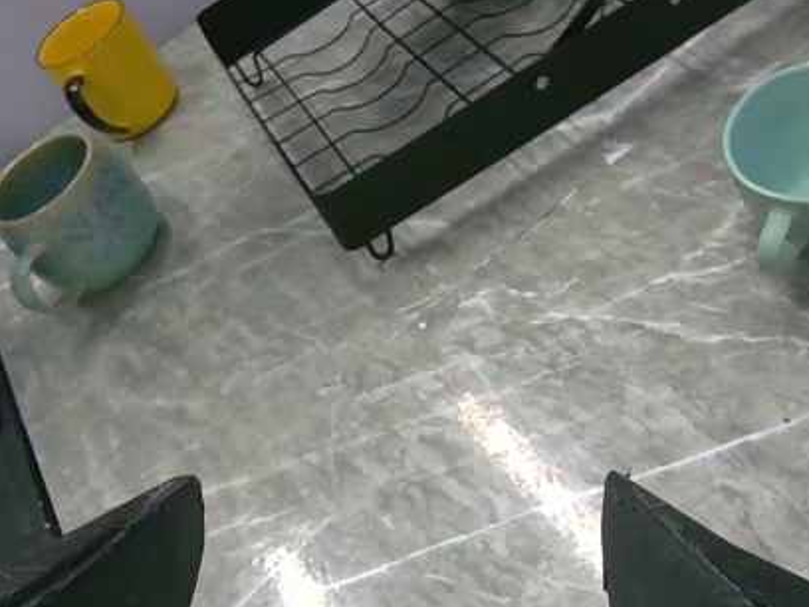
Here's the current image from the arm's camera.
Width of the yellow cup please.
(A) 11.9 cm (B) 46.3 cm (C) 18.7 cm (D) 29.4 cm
A
